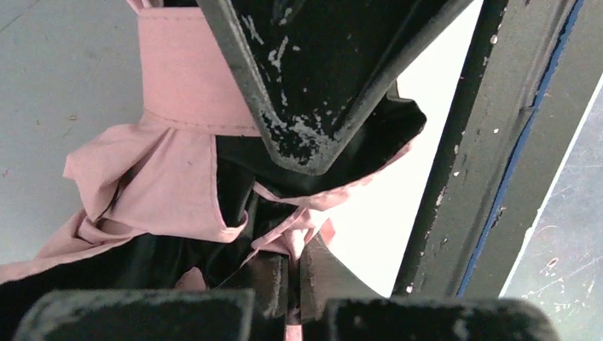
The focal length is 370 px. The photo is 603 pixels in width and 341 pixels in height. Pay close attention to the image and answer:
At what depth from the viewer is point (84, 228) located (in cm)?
10.1

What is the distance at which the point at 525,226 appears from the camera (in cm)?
31.0

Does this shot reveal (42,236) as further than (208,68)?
Yes

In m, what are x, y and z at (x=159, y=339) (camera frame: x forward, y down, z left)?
(0.031, 0.015, 0.012)

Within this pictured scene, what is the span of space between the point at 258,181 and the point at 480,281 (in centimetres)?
29.0

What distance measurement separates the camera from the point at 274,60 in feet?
0.209

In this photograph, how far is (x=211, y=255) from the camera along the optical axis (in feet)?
0.336

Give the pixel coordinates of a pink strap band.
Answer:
(185, 70)

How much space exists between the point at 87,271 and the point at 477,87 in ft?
0.724

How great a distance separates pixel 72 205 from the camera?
15.0 centimetres

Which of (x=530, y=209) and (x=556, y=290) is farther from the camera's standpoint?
(x=556, y=290)

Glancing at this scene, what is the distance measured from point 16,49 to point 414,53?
0.429ft

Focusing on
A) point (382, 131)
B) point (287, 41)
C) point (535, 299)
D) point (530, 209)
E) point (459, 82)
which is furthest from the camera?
point (535, 299)

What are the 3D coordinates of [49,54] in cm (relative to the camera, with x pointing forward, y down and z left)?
(12.7, -4.0, 8.7)

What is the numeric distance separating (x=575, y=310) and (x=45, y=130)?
0.569m

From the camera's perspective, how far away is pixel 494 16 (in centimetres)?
20.8

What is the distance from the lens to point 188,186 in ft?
0.305

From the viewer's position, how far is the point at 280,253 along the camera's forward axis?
0.103m
